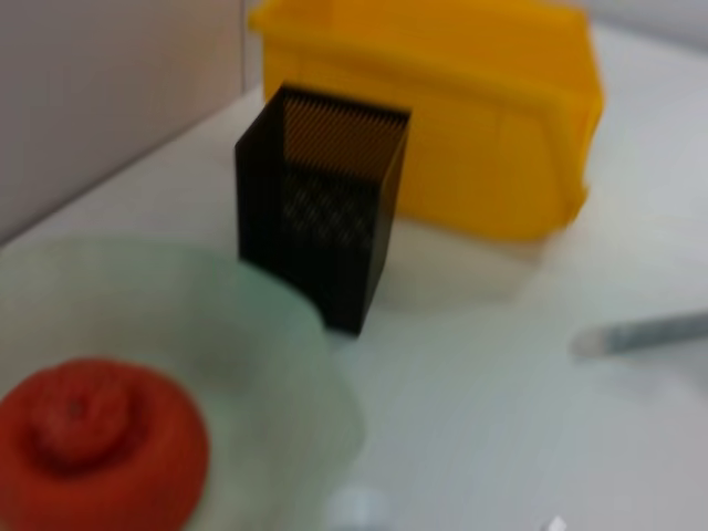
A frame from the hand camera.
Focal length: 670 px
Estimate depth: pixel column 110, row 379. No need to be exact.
27 cm.
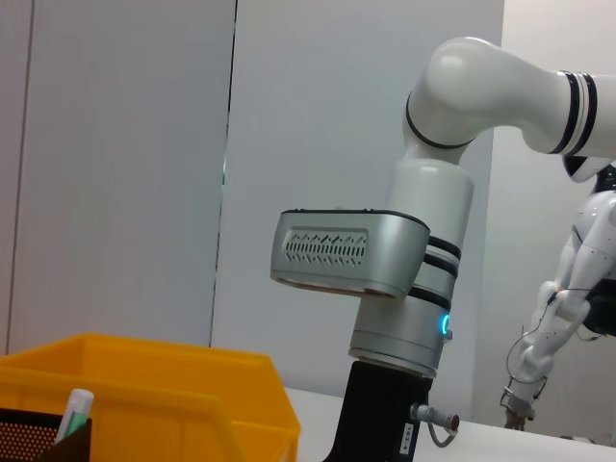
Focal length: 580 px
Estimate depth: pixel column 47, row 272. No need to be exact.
59 cm.
